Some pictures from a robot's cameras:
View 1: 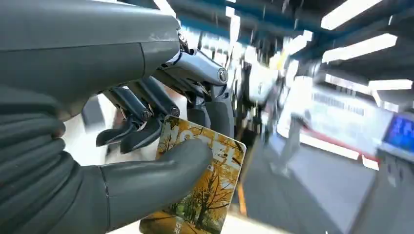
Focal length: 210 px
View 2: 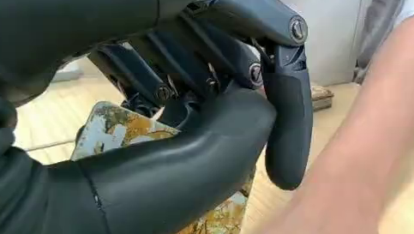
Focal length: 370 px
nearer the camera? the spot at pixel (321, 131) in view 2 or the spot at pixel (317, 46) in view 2 The closer one is the spot at pixel (321, 131) in view 2.
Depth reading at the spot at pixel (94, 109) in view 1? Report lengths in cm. It's 45.1 cm away.
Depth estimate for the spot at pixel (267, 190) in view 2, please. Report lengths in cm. Close to 28.0 cm.
